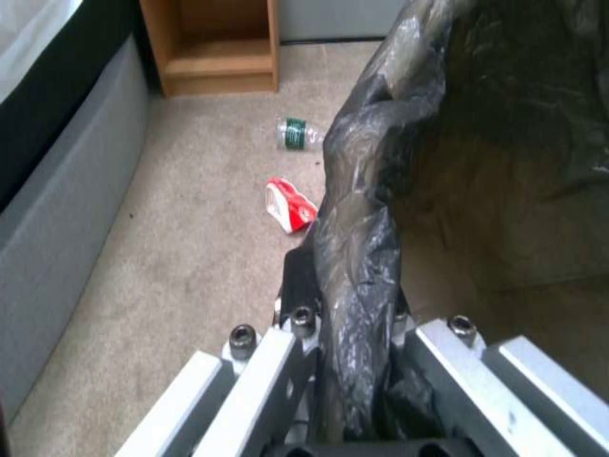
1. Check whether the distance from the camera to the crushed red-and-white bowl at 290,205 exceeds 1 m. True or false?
False
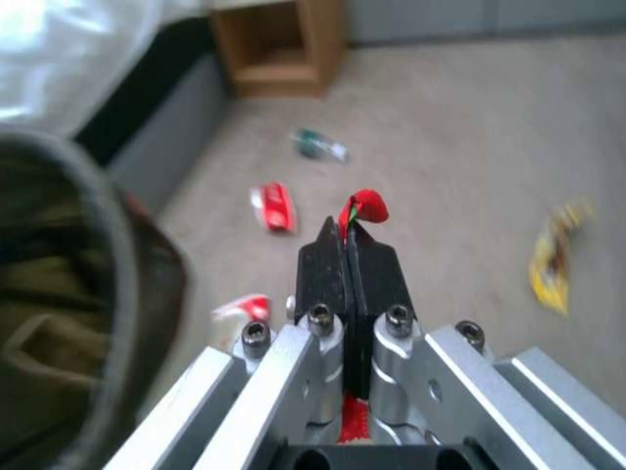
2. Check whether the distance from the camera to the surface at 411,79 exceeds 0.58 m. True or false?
True
